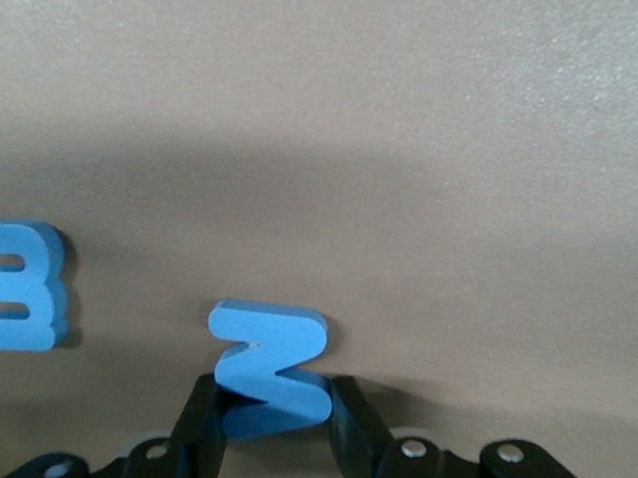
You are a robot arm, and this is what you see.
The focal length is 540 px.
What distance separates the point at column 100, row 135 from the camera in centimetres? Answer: 14.7 cm
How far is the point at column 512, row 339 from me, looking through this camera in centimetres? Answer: 14.8 cm
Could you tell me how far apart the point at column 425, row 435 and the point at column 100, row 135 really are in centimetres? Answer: 12.3 cm
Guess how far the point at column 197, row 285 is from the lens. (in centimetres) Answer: 15.3 cm
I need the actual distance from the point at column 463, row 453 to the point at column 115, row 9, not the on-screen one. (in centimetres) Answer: 15.5 cm
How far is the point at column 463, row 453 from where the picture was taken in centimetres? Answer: 15.6 cm
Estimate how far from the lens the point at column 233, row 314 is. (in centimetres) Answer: 14.3 cm
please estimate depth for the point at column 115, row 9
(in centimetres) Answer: 14.0 cm
